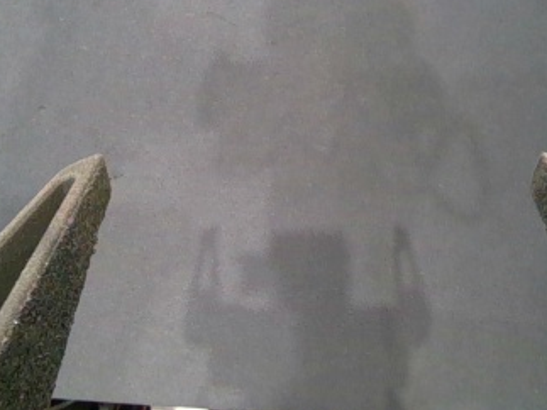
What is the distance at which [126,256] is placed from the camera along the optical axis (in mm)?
309

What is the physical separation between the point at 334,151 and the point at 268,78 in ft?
0.18

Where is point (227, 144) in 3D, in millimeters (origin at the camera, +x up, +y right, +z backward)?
(34, -26, -309)

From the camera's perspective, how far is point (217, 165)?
1.014 ft

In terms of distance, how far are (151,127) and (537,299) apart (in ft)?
0.77

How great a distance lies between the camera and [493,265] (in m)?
0.31

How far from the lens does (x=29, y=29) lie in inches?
12.25

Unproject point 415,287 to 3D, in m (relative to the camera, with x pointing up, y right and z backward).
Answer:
(-0.046, 0.079, -0.307)

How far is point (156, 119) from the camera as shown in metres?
0.31

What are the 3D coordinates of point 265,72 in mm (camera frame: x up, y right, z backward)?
(75, -5, -310)

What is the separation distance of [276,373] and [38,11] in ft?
0.81

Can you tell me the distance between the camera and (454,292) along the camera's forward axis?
1.006 feet

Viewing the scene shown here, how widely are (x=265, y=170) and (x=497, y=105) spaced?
13.5 cm

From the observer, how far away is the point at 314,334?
30.7 centimetres

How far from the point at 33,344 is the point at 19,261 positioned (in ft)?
0.05

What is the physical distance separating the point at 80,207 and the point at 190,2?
0.775 feet

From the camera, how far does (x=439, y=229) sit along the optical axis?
0.31m

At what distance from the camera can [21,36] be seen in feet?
1.02
